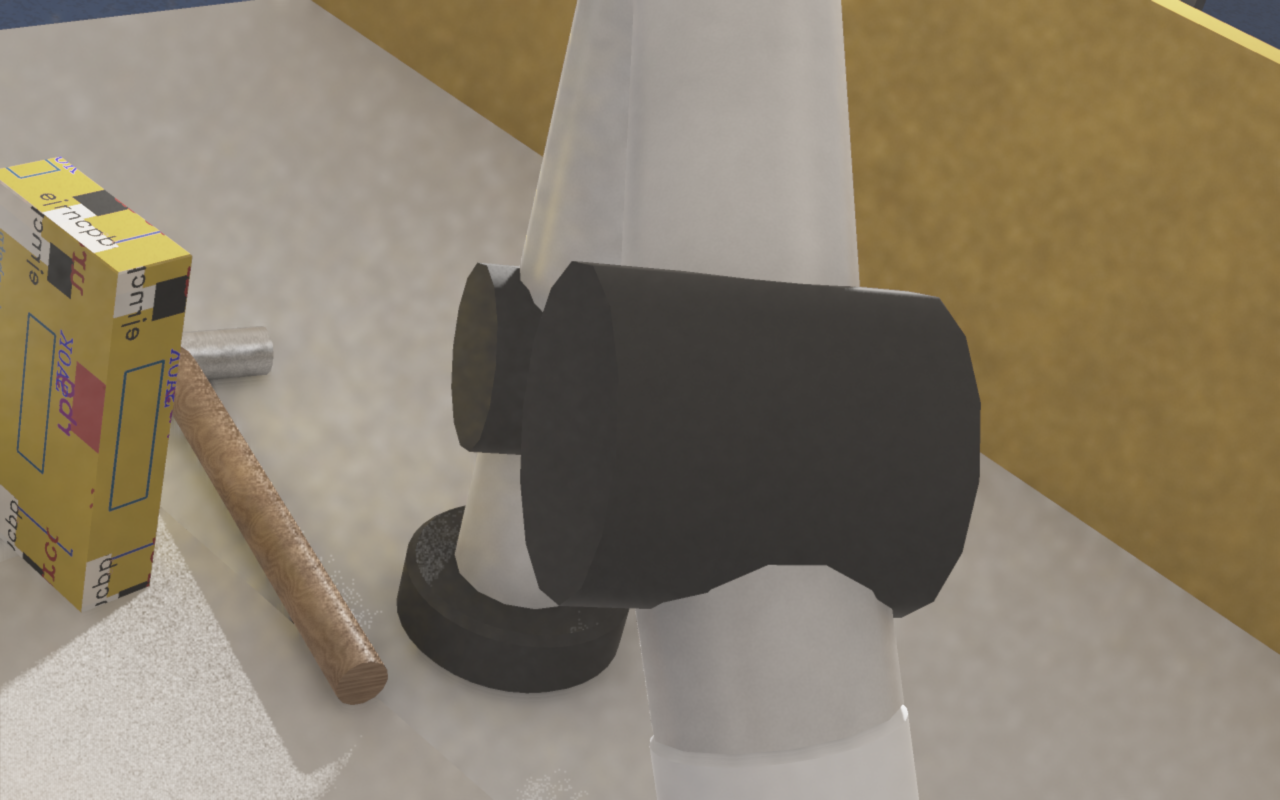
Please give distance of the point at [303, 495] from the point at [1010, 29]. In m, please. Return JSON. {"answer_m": 0.471}
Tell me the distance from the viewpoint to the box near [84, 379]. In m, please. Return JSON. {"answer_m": 0.858}
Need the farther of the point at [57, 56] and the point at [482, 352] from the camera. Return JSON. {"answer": "point at [57, 56]"}
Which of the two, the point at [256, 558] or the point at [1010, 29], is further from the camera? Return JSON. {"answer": "point at [1010, 29]"}
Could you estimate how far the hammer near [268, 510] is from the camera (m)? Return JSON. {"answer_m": 0.966}
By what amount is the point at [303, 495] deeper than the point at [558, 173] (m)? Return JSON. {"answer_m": 0.192}
